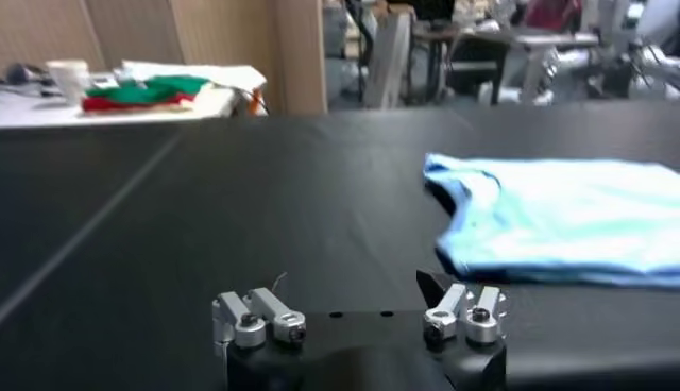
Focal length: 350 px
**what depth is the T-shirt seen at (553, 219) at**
331 mm

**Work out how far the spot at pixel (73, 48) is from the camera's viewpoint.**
1772 mm

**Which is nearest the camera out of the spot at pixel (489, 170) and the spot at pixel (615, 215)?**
The spot at pixel (615, 215)

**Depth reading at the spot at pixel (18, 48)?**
1660 mm

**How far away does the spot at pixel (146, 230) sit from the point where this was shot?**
384 mm

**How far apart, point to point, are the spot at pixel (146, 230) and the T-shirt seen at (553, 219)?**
423 mm

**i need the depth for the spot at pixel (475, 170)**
416 mm

